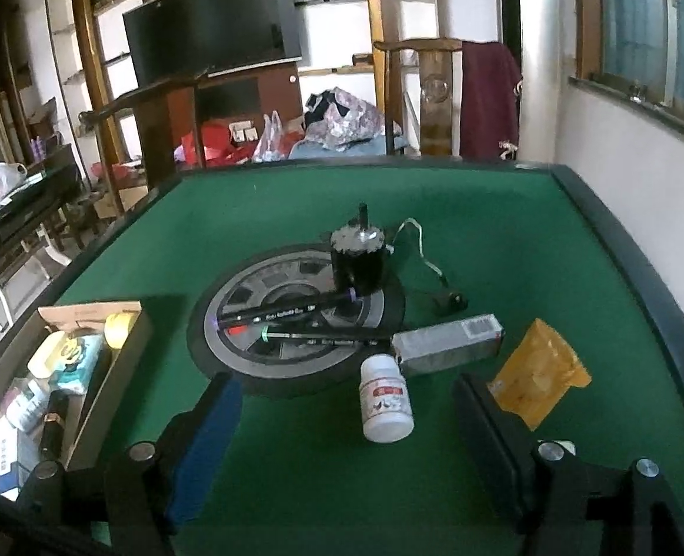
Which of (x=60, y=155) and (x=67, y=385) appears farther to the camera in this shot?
(x=60, y=155)

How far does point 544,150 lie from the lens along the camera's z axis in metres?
1.60

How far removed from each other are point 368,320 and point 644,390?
27.1 cm

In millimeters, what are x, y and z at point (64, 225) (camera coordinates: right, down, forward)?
(-2194, -431, 2235)

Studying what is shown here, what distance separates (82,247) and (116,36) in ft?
5.17

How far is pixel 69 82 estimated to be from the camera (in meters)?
1.95

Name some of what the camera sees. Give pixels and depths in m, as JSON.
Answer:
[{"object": "box", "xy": [87, 371], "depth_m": 0.288}, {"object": "pouch", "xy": [537, 374], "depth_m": 0.204}, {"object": "disc", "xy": [250, 365], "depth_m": 0.306}, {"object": "bottle", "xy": [386, 399], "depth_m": 0.228}]

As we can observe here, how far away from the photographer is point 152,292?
414mm

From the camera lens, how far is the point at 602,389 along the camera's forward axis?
235 millimetres

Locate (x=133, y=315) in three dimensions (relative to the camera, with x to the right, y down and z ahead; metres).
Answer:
(-0.210, 0.036, 0.321)

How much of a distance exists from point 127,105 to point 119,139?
2.05 m

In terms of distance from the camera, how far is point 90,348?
31.2cm

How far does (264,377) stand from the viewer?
0.29 m

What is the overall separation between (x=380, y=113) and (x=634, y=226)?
1.40 meters

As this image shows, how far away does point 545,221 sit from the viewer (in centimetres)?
45.3

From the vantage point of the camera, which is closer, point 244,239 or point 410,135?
point 244,239

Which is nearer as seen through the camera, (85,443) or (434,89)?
(85,443)

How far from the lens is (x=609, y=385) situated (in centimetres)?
23.7
